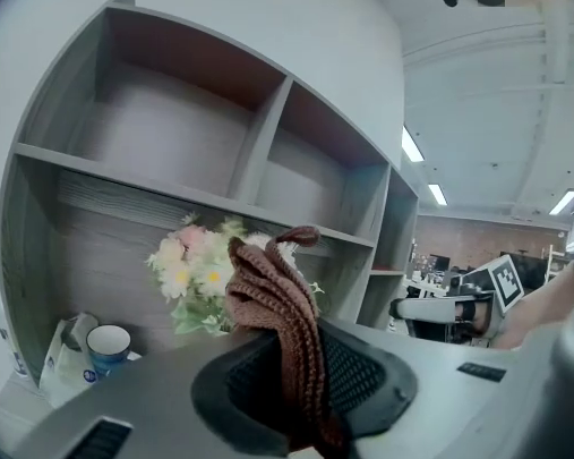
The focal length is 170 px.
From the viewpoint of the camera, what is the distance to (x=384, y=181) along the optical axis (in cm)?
37.9

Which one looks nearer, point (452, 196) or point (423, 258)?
point (423, 258)

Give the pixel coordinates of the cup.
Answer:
[109,347]

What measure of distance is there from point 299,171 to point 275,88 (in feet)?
0.624

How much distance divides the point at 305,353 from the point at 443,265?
16.296 ft

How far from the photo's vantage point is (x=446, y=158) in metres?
2.184

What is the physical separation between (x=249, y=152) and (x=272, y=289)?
0.218 metres

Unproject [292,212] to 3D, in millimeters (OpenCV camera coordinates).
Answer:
(13, -40, 395)

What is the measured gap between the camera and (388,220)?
1.956 ft

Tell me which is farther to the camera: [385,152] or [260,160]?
[385,152]

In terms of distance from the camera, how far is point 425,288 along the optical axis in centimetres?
186.5

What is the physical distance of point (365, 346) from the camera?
0.195 ft

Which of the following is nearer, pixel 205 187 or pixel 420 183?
pixel 205 187

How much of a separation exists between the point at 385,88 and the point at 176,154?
34.86 inches

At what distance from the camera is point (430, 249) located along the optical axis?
12.237ft

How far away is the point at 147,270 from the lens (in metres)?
0.254

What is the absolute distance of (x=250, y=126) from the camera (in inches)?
11.71

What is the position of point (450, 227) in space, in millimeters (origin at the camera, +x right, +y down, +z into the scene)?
(4369, -85, 3442)

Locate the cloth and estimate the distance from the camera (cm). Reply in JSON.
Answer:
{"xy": [280, 317], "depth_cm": 8.8}
